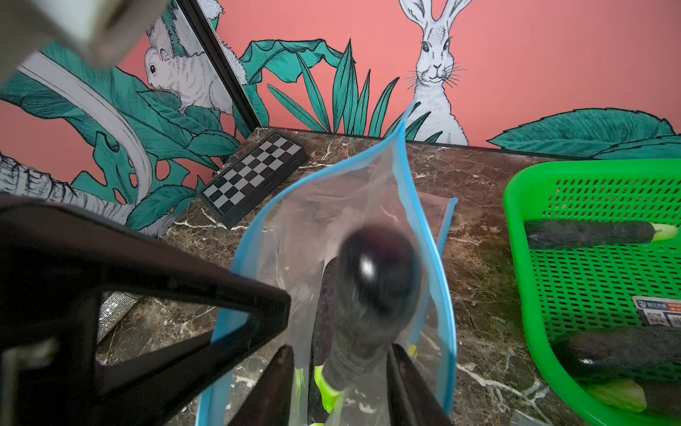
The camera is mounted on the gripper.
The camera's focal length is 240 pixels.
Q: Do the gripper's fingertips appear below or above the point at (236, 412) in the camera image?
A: above
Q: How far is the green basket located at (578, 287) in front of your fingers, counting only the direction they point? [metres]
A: 0.173
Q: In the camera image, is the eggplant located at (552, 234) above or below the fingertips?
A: above
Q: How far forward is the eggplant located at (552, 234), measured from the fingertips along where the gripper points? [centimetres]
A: 20.9
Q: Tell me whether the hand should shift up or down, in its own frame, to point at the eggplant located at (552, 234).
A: down
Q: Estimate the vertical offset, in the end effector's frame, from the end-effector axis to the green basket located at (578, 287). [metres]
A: down 0.118
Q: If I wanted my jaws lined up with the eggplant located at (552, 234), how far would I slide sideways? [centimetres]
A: right 27.7
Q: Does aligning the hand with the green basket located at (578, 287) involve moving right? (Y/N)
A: Y
